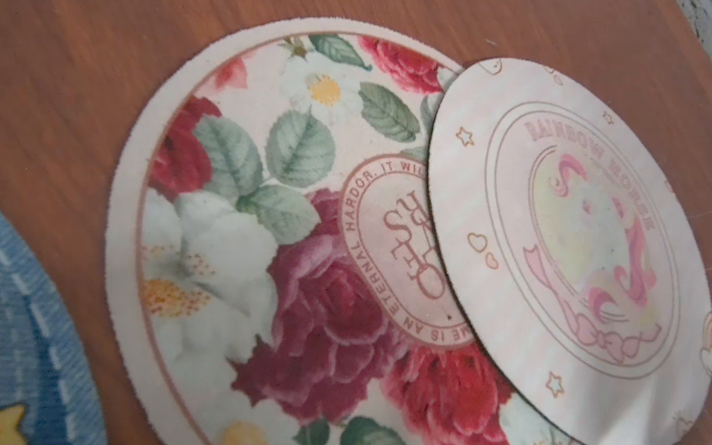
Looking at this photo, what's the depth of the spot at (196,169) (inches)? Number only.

5.3

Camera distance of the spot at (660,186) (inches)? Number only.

9.2

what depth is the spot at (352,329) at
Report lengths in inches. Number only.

5.2

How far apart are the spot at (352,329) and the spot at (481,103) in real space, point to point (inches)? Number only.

4.6

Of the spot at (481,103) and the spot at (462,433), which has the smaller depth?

spot at (462,433)

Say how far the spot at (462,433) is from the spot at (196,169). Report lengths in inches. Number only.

4.3

